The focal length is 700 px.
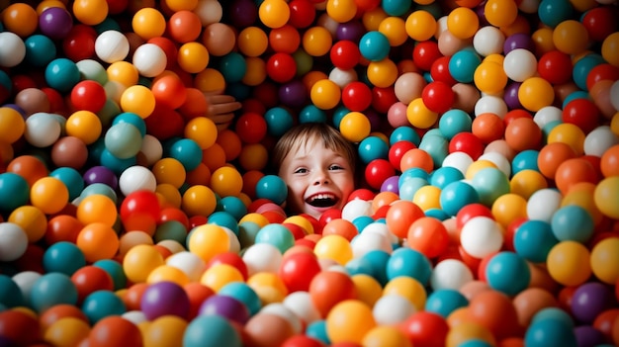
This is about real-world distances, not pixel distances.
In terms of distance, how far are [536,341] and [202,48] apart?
1.38 meters

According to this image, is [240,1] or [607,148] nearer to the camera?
[607,148]

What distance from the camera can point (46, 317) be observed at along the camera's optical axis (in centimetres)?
129

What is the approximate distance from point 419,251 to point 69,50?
1158mm

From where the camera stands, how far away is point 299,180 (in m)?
2.37

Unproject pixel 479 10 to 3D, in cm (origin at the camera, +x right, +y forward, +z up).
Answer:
(54, 225, 52)

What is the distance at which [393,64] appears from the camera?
2357 mm

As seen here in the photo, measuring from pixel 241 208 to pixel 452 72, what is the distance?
31.0 inches

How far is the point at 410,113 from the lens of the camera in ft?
7.55

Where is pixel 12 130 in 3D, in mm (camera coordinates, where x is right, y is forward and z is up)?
(-729, 1720, 107)

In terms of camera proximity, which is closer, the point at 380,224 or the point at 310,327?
the point at 310,327

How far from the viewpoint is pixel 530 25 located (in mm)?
2213

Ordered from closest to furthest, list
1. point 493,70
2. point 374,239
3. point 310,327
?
point 310,327, point 374,239, point 493,70

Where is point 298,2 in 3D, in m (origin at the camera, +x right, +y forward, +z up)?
(-0.04, 2.32, 0.57)

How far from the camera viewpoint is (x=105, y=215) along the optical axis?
1.68 metres

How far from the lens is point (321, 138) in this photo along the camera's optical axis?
2.35 meters

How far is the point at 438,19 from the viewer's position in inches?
91.9

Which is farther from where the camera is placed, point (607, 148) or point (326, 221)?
point (326, 221)

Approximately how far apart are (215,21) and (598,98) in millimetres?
1165

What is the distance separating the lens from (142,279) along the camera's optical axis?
5.06 feet

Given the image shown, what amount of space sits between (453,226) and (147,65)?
0.98 m

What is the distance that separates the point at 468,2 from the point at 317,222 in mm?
850

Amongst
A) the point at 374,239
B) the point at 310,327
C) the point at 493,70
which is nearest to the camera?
the point at 310,327
